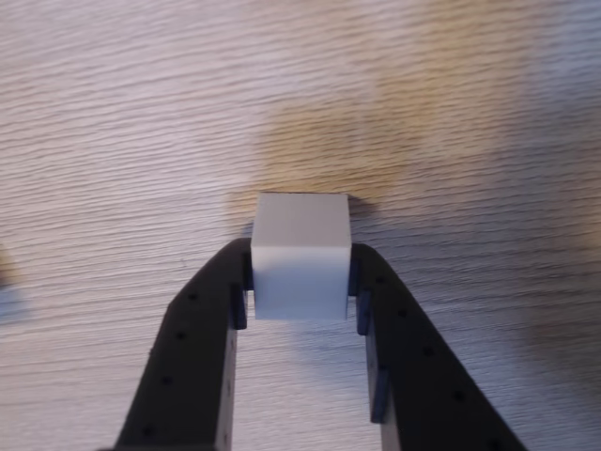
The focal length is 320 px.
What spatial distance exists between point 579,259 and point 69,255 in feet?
0.67

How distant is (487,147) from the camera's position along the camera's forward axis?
0.11 meters

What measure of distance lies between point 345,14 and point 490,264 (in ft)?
0.34

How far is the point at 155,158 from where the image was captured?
12.2 cm

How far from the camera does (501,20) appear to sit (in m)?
0.10

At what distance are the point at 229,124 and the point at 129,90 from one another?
37 mm

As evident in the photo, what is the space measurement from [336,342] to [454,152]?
90mm

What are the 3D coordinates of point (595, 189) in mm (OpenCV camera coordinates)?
(107, -15, 116)

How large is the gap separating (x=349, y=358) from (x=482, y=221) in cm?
7.9

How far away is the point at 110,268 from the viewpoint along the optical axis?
13.9 cm

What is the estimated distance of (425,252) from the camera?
0.418ft

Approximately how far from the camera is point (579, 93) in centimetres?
10.7

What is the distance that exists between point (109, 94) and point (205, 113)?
35mm

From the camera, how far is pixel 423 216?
0.12 meters

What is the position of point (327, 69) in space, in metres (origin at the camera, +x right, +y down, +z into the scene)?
(0.010, -0.054, 0.110)

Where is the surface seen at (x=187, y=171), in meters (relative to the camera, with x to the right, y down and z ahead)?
(-0.042, -0.022, 0.123)

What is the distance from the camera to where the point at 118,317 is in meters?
0.14

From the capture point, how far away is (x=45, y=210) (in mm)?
135
